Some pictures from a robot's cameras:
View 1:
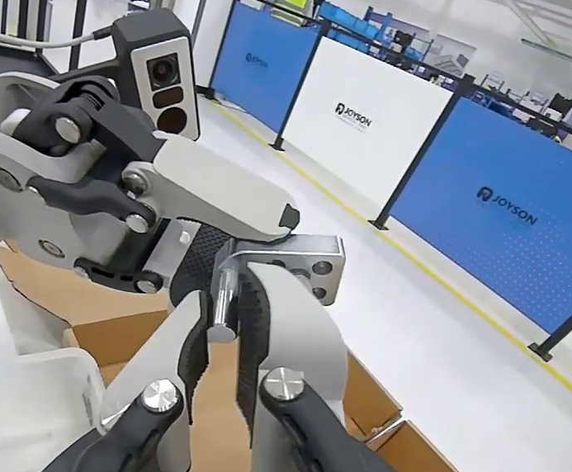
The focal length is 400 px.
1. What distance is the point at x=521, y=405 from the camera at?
Estimated at 1.76 metres.
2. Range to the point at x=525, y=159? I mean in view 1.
I'd estimate 2.30 metres.
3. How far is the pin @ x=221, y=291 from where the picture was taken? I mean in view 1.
0.12 metres or so.
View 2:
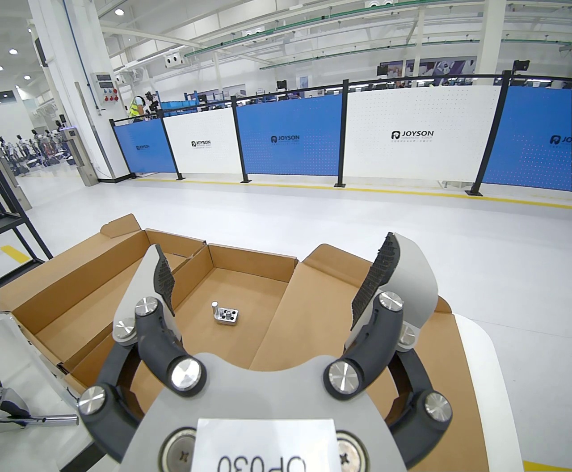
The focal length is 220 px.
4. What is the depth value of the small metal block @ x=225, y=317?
The small metal block @ x=225, y=317 sits about 0.37 metres away.
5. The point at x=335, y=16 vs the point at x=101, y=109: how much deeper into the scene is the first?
Roughly 0.66 metres farther from the camera.
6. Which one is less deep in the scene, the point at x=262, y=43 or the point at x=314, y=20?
The point at x=314, y=20 is nearer.
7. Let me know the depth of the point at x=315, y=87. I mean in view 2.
About 2.10 metres.
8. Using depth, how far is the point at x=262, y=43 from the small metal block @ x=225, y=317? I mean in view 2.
approx 7.20 metres
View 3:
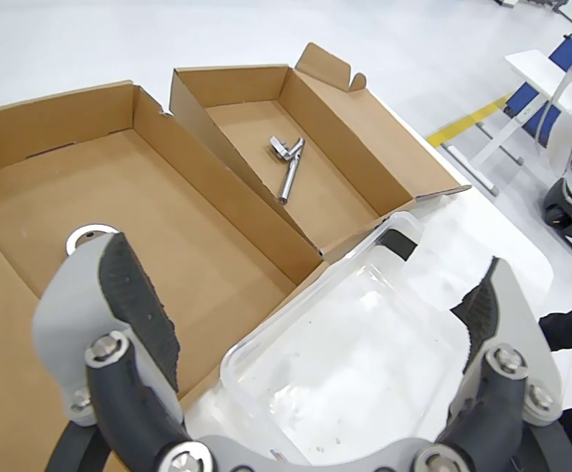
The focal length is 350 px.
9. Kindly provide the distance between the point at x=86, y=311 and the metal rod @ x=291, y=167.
approx 0.44 metres
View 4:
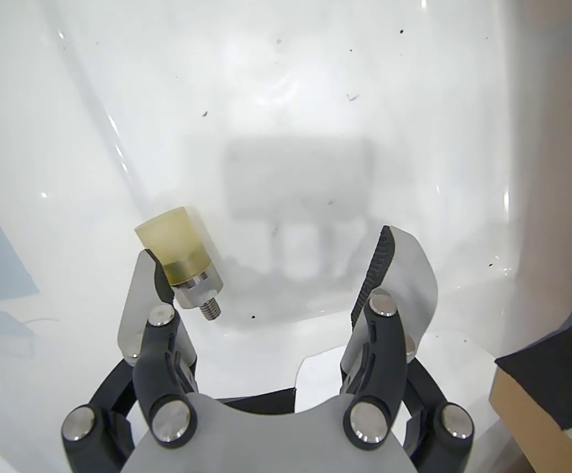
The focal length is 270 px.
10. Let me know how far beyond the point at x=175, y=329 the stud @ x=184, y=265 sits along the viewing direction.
By about 0.04 metres.
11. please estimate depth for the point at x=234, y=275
Looks like 0.15 metres.
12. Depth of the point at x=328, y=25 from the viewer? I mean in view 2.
That's 4.95 metres.
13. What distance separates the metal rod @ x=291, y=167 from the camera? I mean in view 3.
Somewhere near 0.51 metres.
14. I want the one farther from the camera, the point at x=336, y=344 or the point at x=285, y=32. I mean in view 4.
Probably the point at x=336, y=344.
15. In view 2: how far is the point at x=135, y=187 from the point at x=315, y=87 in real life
The distance is about 2.99 metres.
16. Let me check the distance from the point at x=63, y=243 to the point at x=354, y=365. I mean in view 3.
Roughly 0.32 metres in a straight line.
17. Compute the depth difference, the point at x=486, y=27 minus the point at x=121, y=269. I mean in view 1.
The point at x=486, y=27 is 5.40 metres farther back.
